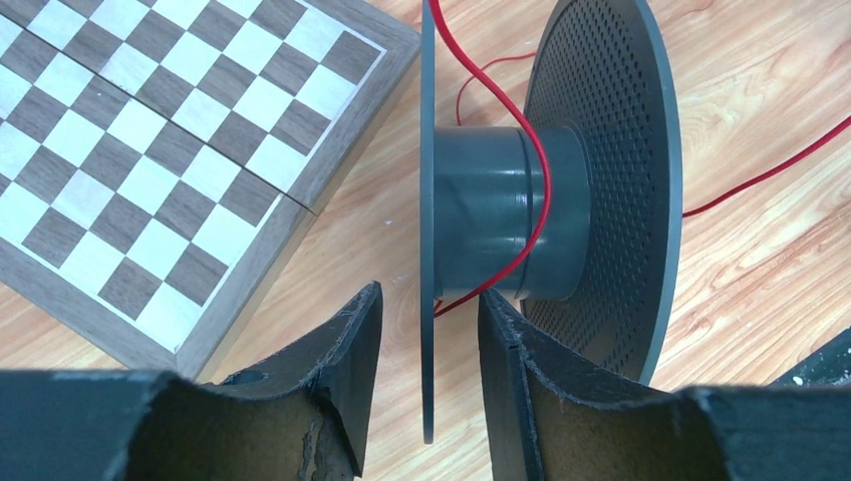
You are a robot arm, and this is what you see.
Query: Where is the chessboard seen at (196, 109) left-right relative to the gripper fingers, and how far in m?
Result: left by 0.158 m
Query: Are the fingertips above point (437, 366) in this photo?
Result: yes
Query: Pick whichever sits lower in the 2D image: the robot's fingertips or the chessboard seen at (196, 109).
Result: the robot's fingertips
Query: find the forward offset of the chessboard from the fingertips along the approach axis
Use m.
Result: roughly 0.171 m
